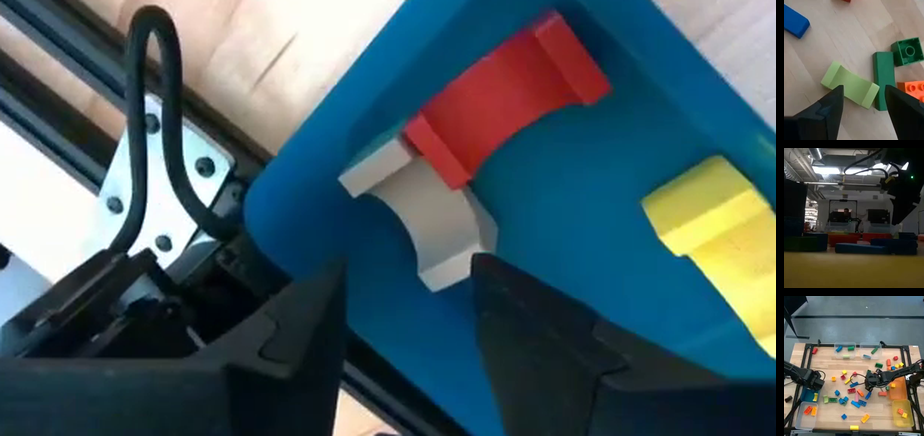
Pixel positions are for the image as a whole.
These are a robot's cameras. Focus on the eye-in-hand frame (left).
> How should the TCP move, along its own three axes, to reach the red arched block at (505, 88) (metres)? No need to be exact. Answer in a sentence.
Relative to the gripper's fingertips, the red arched block at (505, 88) is positioned 0.04 meters to the right, 0.03 meters up and 0.06 meters forward.
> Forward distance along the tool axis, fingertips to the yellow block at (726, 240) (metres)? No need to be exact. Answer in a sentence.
Looking down the gripper's axis, the fingertips are behind the yellow block at (726, 240) by 0.05 meters.
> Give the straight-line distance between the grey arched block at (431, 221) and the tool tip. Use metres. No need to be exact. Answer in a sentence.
Right now, the grey arched block at (431, 221) is 0.07 meters from the gripper tips.
